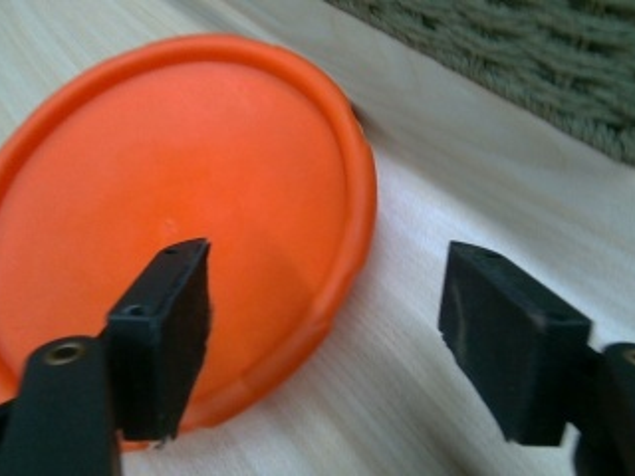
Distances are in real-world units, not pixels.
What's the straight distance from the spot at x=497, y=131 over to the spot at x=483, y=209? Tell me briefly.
About 3.0 centimetres apart.

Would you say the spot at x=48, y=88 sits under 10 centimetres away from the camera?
No

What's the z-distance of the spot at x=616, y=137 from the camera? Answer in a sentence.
It's roughly 13.5 centimetres from the lens.

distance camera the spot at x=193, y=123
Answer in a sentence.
It's roughly 16.5 centimetres from the lens.

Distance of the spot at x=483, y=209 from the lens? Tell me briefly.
Depth: 14.1 centimetres.

